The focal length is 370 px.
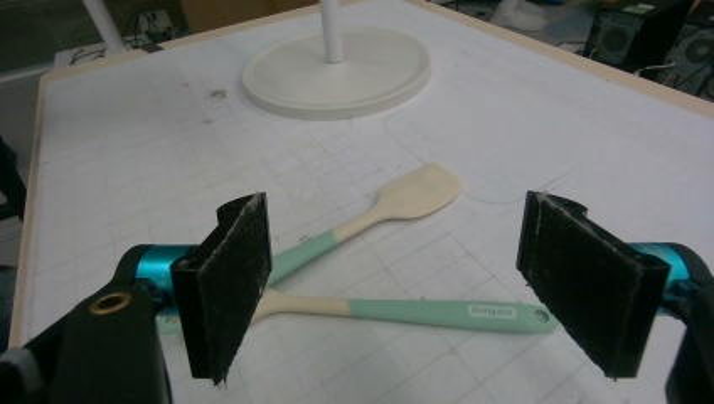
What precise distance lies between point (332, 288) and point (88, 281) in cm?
15.2

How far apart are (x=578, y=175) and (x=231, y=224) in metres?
0.262

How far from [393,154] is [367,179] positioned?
0.036m

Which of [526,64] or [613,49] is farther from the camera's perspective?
[613,49]

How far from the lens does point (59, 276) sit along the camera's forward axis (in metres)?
0.228

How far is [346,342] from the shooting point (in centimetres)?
18.6

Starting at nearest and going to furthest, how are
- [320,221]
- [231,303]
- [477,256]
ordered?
[231,303], [477,256], [320,221]

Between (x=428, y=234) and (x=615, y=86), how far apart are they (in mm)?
271

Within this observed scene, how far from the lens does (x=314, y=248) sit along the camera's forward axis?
216 millimetres

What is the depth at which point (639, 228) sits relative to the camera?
0.225 m

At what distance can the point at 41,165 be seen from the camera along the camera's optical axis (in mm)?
318

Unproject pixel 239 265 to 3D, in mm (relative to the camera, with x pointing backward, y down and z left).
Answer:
(-83, 14, 27)

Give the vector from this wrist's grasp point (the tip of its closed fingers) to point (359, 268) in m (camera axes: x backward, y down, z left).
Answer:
(-0.105, 0.033, 0.008)

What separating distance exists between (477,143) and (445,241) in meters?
0.109

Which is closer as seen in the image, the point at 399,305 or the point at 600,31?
the point at 399,305

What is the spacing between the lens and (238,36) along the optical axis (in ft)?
1.697

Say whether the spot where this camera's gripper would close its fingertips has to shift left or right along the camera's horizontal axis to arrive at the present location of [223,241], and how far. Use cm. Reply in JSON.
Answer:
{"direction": "left", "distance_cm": 3.7}

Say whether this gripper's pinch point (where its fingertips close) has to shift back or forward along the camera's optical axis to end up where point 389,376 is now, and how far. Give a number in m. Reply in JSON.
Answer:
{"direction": "forward", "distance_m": 0.060}

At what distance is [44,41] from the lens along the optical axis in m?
2.271

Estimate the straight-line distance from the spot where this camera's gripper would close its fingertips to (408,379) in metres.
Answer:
0.098

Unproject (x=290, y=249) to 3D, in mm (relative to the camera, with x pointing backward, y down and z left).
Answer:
(-215, 29, 39)

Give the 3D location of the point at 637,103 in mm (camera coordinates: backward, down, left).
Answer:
(-327, -88, -252)

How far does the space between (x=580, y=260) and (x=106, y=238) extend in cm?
27.9

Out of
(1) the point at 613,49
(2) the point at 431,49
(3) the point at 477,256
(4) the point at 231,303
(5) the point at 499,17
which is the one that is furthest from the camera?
(5) the point at 499,17

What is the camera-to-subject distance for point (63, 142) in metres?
0.344

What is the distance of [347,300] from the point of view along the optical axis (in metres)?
0.197
